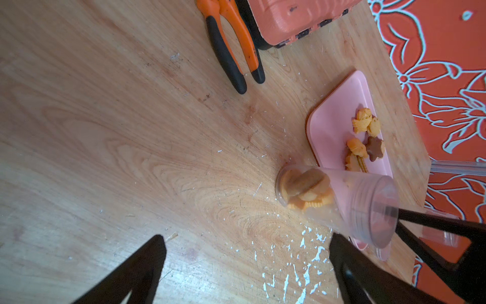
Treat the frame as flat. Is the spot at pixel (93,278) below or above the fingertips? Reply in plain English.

The spot at pixel (93,278) appears below the fingertips in the frame.

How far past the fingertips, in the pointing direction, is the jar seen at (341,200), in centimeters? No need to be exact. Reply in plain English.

Ignoring sideways offset, the jar seen at (341,200) is ahead of the fingertips along the approach axis by 7 cm.

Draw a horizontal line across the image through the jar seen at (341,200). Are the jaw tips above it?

No.

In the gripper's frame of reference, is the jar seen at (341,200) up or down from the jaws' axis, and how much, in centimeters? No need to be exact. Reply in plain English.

In the gripper's frame, the vertical correction needed to align with the jar seen at (341,200) is 4 cm down.

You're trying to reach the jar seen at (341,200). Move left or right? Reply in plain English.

The lateral correction needed for the jar seen at (341,200) is to the right.

